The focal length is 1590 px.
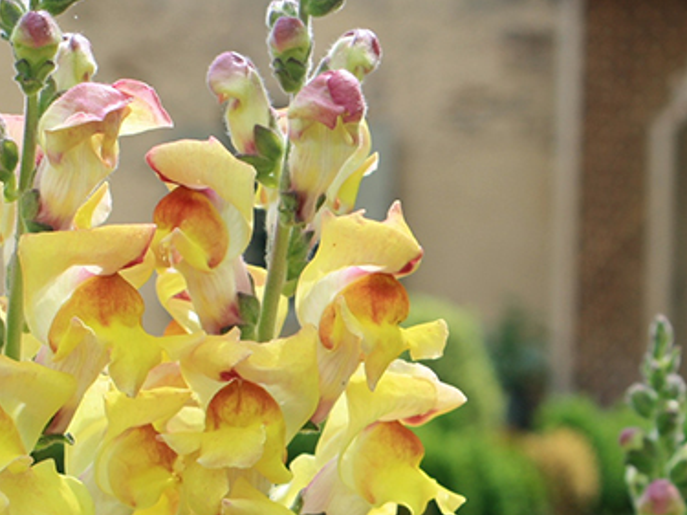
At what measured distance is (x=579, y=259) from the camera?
11.2 metres

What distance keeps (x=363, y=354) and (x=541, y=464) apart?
23.2ft

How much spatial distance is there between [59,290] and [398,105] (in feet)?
37.3

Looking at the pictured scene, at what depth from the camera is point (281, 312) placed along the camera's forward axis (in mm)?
976

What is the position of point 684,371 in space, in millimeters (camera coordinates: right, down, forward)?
(2639, 889, 12623)

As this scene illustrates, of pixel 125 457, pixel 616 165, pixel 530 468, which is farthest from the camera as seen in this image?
pixel 616 165

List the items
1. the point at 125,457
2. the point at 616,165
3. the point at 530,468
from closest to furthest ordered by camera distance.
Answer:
the point at 125,457, the point at 530,468, the point at 616,165

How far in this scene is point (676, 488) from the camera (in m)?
1.43

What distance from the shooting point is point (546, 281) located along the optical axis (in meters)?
12.0

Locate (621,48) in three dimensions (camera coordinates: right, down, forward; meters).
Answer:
(1.92, -1.44, 11.30)

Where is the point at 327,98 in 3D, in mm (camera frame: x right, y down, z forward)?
(-10, -93, 935)

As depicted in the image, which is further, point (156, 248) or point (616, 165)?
point (616, 165)

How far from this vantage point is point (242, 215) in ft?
3.08

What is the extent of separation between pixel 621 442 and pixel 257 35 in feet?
34.7

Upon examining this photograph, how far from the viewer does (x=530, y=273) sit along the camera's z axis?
39.3 feet

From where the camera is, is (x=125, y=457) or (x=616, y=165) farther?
(x=616, y=165)

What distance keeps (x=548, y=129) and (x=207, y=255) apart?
36.9 feet

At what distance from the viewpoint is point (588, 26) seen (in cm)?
1132

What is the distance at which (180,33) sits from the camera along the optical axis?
12.4m

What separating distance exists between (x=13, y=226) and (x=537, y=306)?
11.1 meters

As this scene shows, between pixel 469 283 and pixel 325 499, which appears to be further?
pixel 469 283

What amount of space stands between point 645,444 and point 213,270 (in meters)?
0.63

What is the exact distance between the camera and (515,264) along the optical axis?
12.0m
